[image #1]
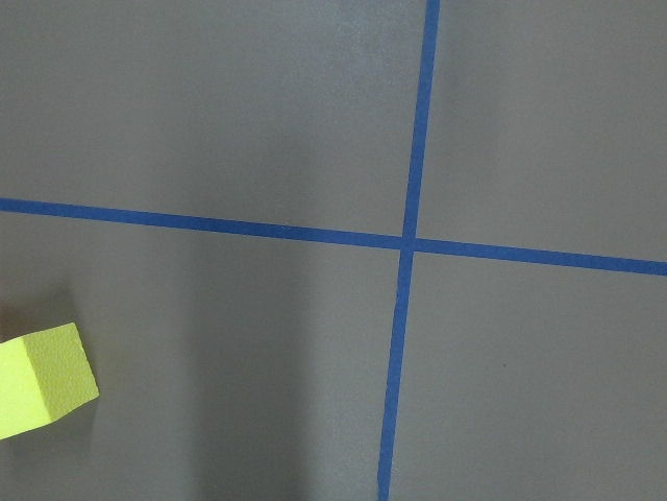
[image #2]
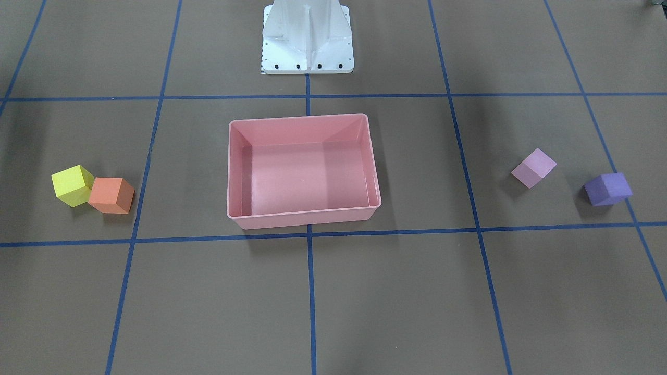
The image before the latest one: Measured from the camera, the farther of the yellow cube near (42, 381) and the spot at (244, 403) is the spot at (244, 403).
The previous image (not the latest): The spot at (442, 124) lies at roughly 362 millimeters from the camera.
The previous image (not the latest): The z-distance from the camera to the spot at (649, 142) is 357 millimeters.
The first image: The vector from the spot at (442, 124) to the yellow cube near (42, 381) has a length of 332 millimeters.
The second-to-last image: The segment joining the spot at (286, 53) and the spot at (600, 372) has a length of 339 millimeters.
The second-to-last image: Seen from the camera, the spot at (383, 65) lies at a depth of 363 millimeters.
